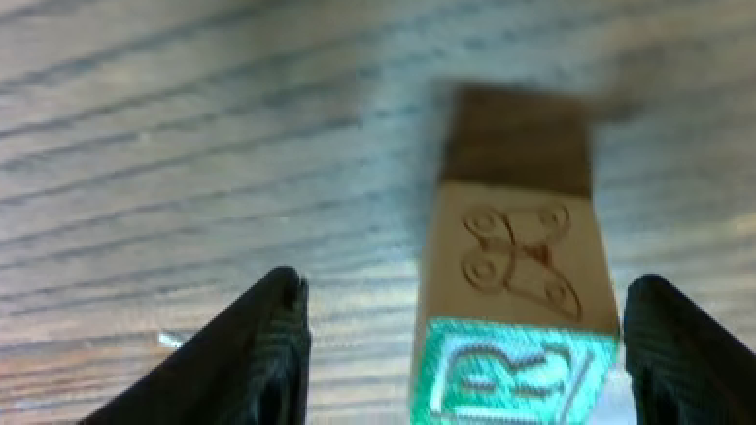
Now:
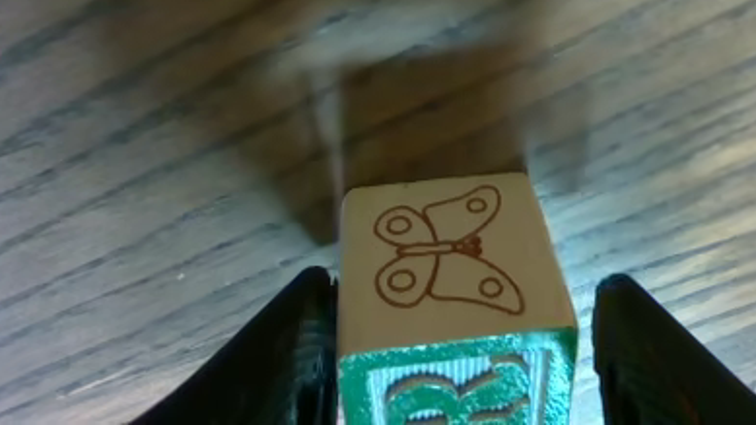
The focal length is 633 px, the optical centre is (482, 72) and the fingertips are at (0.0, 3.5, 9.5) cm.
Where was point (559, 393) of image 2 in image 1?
[591, 389]
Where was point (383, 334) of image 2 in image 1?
[464, 307]
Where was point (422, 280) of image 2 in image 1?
[500, 272]
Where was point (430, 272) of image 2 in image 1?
[507, 267]
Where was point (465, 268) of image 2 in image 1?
[536, 271]
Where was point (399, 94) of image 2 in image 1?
[505, 113]
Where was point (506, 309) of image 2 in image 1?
[566, 313]
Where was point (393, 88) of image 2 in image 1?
[502, 107]
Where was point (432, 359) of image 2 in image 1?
[496, 337]
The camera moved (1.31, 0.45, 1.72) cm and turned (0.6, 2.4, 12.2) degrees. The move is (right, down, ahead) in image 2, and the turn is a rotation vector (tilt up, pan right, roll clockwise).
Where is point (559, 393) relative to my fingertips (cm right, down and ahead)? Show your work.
In image 1: (591, 389)
Lens distortion: small
With the camera's turn undone = (591, 389) rotated by (-0.6, -2.4, -12.2) degrees = (629, 367)
Shift in x = 629 - 559 = 70 px
Pixels from centre = 629 - 482 = 147 px
Depth = (focal length * move right - pixels from centre * move ahead) / shift = (633 * 1.31 - 147 * 1.72) / 70 = (829.23 - 252.84) / 70 = 576.39 / 70 = 8.2 cm
Right of the camera = (x - centre x) * depth / focal length = (559 - 482) * 8.2 / 633 = 1.0 cm
Down from the camera = (y - centre y) * depth / focal length = (393 - 72) * 8.2 / 633 = 4.2 cm
Offset = (right, down, depth) - fingertips = (1.0, 4.2, 8.2) - (0.0, 3.5, 9.5) = (1.0, 0.7, -1.3) cm
Is that point where the fingertips would close? yes
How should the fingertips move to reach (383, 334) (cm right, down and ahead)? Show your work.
In image 1: (464, 307)
Lens distortion: small
With the camera's turn undone = (464, 307) rotated by (-0.6, -2.4, -12.2) degrees = (489, 316)
Shift in x = 489 - 383 = 106 px
Pixels from centre = 489 - 482 = 7 px
Depth = (focal length * move right - pixels from centre * move ahead) / shift = (633 * 1.31 - 7 * 1.72) / 106 = (829.23 - 12.04) / 106 = 817.19 / 106 = 7.7 cm
Right of the camera = (x - centre x) * depth / focal length = (383 - 482) * 7.7 / 633 = -1.2 cm
Down from the camera = (y - centre y) * depth / focal length = (334 - 72) * 7.7 / 633 = 3.2 cm
Offset = (right, down, depth) - fingertips = (-1.2, 3.2, 7.7) - (0.0, 3.5, 9.5) = (-1.2, -0.3, -1.8) cm
Is that point where the fingertips would close? yes
